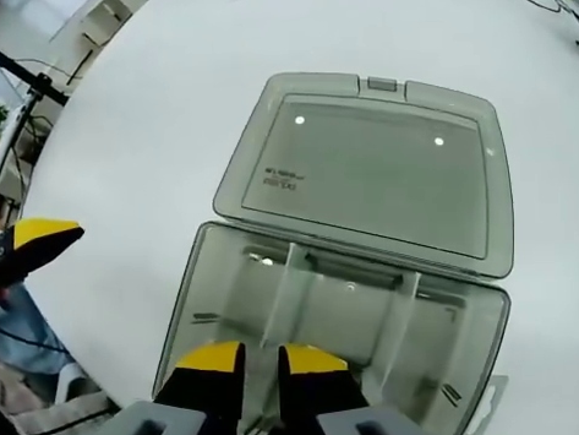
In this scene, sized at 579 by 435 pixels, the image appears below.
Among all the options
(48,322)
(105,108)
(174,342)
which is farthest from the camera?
(105,108)

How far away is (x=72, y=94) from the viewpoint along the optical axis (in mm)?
432

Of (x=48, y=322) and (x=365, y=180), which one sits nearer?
(x=365, y=180)

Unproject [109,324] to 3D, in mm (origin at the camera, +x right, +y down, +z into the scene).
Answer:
(-167, 100, 185)

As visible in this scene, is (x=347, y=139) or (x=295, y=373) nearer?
(x=295, y=373)

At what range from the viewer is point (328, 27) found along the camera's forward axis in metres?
0.220

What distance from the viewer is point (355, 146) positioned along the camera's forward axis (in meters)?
0.145

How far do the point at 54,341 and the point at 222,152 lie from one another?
2.681 feet

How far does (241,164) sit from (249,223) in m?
0.041

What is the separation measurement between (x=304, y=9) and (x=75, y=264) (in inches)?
16.40

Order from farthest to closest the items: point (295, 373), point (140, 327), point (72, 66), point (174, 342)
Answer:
point (72, 66)
point (140, 327)
point (174, 342)
point (295, 373)

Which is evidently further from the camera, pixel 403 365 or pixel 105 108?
pixel 105 108

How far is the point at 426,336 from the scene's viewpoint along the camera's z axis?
0.121m

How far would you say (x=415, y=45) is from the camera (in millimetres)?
185

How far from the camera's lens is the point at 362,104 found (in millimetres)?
152

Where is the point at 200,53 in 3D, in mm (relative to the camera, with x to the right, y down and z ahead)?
(-107, -212, 269)

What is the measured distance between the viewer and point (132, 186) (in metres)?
0.225

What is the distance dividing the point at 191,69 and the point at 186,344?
0.292 meters

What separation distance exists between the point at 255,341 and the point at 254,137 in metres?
0.128

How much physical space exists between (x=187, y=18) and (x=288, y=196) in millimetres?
426

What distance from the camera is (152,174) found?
22.0 cm

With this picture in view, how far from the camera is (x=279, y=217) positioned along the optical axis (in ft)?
0.444

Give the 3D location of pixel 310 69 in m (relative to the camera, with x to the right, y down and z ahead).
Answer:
(0.022, -0.132, 0.205)
